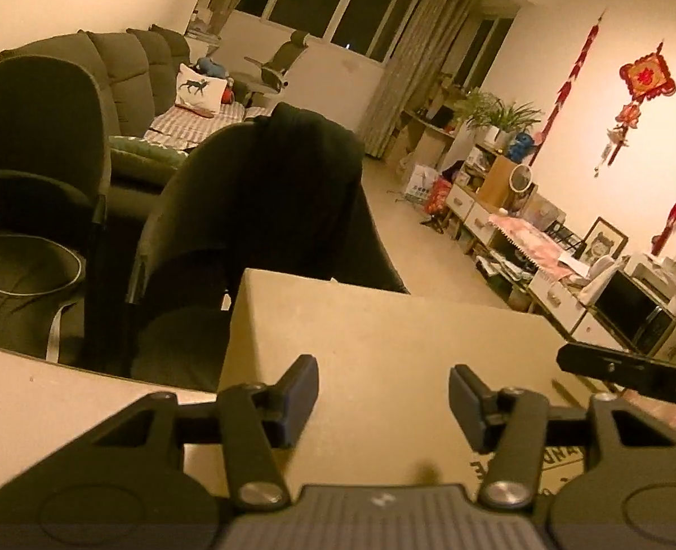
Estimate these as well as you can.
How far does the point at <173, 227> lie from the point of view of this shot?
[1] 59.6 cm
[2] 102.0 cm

[1]

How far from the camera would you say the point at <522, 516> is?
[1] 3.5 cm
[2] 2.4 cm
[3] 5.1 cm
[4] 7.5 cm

[3]

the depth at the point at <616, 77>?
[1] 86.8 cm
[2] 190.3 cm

[2]

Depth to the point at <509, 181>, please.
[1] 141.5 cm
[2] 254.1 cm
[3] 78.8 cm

[2]

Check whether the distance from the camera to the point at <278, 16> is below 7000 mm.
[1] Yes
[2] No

[1]

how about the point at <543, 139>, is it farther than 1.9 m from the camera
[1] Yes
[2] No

[1]

